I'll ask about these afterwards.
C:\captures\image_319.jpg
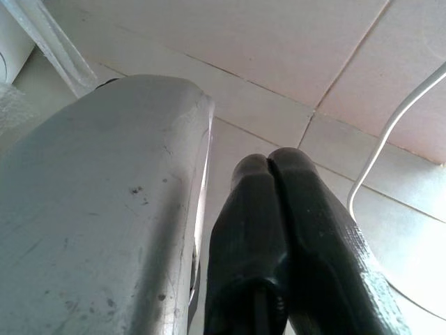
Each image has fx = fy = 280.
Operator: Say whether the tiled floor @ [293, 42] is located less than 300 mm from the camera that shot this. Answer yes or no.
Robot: no
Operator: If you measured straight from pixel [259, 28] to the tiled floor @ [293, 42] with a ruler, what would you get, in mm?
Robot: around 52 mm
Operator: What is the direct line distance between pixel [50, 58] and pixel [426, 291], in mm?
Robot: around 625 mm
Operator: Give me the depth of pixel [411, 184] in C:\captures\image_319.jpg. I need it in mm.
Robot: around 444 mm
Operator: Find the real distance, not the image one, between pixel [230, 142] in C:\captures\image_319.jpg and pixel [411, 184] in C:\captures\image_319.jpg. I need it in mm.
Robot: around 294 mm
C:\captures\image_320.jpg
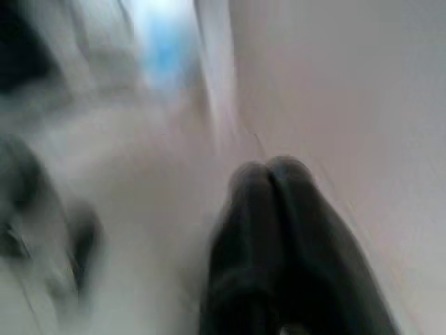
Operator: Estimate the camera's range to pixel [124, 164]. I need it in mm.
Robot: around 741 mm
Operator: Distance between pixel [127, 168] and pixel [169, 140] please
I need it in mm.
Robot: around 140 mm
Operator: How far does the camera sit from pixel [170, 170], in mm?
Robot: around 778 mm
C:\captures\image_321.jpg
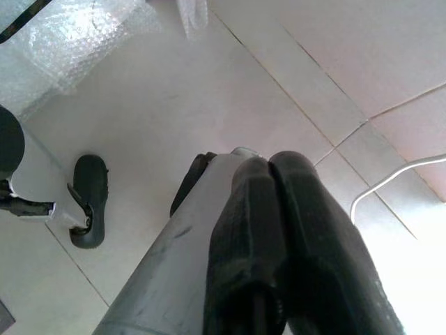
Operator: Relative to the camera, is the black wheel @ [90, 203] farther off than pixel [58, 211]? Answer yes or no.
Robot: yes
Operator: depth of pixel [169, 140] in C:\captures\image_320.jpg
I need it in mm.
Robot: around 737 mm
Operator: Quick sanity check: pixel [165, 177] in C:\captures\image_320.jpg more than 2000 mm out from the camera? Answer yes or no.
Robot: no
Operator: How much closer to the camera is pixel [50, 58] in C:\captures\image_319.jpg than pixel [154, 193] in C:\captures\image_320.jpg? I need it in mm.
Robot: 383 mm
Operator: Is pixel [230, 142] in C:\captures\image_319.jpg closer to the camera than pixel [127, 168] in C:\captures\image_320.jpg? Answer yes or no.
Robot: yes
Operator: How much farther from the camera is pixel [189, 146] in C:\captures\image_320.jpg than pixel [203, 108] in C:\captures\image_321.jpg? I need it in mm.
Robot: 175 mm
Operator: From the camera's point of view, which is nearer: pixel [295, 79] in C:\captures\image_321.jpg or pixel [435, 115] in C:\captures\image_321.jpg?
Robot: pixel [435, 115] in C:\captures\image_321.jpg
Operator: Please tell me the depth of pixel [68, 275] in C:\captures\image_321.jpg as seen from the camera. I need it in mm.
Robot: around 593 mm
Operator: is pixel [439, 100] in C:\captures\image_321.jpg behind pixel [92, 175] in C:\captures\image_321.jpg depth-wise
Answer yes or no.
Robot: no
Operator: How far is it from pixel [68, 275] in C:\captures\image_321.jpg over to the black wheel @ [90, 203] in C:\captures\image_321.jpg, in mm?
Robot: around 176 mm
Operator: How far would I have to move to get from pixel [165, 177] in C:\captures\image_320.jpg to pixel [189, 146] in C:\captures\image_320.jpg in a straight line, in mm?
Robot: around 113 mm
